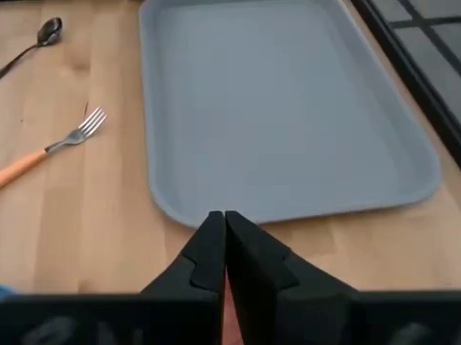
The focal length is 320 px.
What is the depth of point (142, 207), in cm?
37.6
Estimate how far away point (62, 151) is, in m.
0.413
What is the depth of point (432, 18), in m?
1.958
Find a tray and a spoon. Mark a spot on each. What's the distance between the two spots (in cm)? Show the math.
Tray: pixel (287, 140), depth ≈ 42.4 cm
Spoon: pixel (49, 32), depth ≈ 51.9 cm
Difference in the image plane ≈ 41.3 cm
Depth difference = 51.9 − 42.4 = 9.5 cm
Total distance = √(difference in the image plane² + depth difference²) = √(41.3² + 9.5²) = 42.4 cm
